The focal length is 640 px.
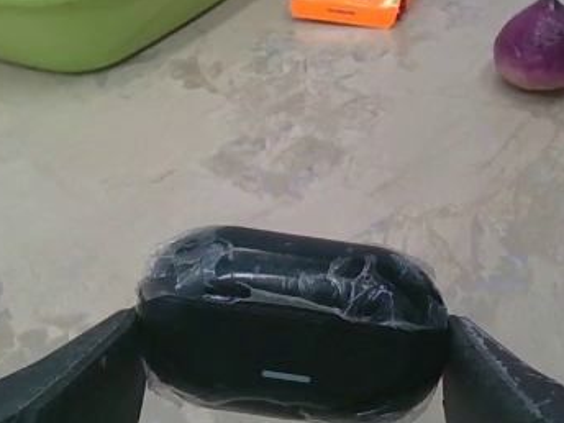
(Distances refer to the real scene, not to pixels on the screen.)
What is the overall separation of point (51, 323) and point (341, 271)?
0.859 feet

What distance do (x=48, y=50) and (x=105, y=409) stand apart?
467 mm

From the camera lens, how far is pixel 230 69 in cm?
54.1

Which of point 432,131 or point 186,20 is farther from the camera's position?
point 186,20

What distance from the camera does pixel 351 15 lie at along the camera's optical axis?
578 mm

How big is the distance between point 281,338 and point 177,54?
1.576 feet

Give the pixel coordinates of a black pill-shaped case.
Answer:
(292, 323)

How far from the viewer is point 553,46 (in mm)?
439

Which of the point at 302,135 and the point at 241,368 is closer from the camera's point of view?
the point at 241,368

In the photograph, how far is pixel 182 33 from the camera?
0.600 metres

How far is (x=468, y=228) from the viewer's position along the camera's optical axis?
37.2 cm

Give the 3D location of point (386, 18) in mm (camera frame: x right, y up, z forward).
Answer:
(93, 172, 571)

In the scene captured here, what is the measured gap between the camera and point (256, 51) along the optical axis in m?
0.561

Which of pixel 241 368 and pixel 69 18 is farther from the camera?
pixel 69 18

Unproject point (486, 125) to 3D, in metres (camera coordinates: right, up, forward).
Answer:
(0.145, 0.061, 0.448)

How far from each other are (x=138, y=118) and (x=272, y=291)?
1.296ft

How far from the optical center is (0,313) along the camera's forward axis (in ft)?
1.170

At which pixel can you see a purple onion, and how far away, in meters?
(546, 43), 0.440 meters

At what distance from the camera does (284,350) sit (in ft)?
0.415
